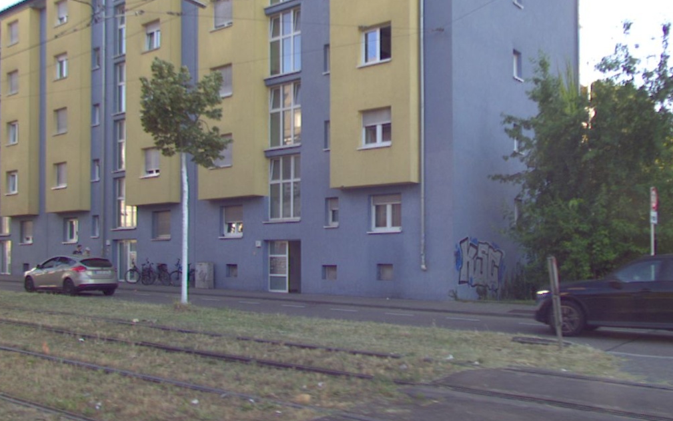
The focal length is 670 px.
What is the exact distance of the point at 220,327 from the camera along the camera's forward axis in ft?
40.8

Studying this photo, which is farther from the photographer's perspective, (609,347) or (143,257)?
(143,257)

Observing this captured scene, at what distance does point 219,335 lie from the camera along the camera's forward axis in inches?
435

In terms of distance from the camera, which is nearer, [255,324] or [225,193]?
[255,324]

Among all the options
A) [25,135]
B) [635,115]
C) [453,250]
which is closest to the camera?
[635,115]

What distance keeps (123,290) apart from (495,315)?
1353cm

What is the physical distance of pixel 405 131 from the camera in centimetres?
2155

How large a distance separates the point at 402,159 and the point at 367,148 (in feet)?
4.87

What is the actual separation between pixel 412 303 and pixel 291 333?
9389 millimetres

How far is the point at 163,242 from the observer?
30.3 metres

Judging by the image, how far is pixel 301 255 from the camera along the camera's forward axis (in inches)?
978

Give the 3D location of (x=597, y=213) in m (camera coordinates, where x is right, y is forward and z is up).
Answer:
(7.35, 18.59, -0.09)

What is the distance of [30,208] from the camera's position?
3710 cm

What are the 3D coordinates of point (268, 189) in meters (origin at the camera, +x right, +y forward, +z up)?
(-2.68, 26.53, 0.81)

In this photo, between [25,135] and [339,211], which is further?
[25,135]

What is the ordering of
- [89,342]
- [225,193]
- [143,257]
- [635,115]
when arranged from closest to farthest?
[89,342], [635,115], [225,193], [143,257]

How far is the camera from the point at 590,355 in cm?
956

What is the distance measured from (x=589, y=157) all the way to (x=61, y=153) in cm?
2713

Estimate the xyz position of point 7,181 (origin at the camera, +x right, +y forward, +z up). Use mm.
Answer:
(-18906, 38846, 1585)

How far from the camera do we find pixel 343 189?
23.8 m

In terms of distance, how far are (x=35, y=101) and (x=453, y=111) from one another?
26.4 metres

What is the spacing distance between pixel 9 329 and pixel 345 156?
44.7 feet

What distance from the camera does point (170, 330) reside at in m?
11.8
